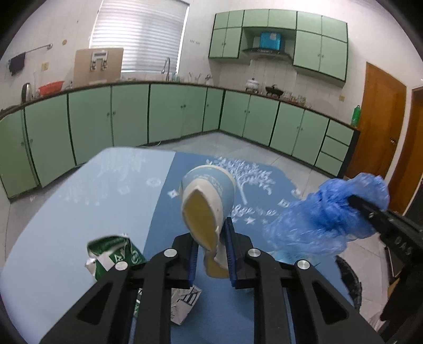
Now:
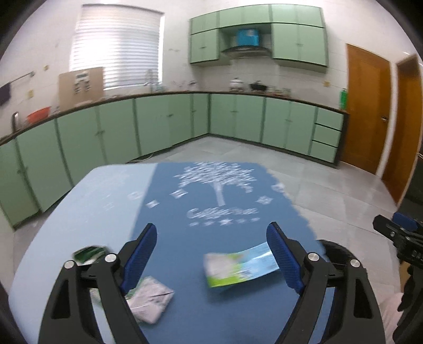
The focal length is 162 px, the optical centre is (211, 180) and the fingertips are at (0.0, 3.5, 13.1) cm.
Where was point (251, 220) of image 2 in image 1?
[273, 221]
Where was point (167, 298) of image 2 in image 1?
[194, 297]
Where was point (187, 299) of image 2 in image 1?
[212, 301]
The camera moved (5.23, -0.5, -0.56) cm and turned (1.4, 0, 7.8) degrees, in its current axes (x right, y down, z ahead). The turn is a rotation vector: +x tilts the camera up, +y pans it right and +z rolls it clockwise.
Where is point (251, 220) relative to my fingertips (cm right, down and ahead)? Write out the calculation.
Match in image 1: (273, 221)
Lens distortion: too large to triangulate
Estimated depth ≈ 28.5 cm
Right of the camera ≈ 7.3 cm
Down from the camera ≈ 7.3 cm
Offset = (right, down, depth) − fingertips = (7.3, 7.3, 28.5) − (0.0, 3.5, 13.1) = (7.3, 3.8, 15.4) cm
Between the fingers? no
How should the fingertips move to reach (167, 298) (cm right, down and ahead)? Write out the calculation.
Match in image 1: (194, 297)
Lens distortion: too large to triangulate
Estimated depth ≈ 14.3 cm
Right of the camera ≈ -5.1 cm
Down from the camera ≈ 13.4 cm
Offset = (right, down, depth) − fingertips = (-5.1, 13.4, 14.3) − (0.0, 3.5, 13.1) = (-5.1, 9.9, 1.2) cm
Between the fingers? no
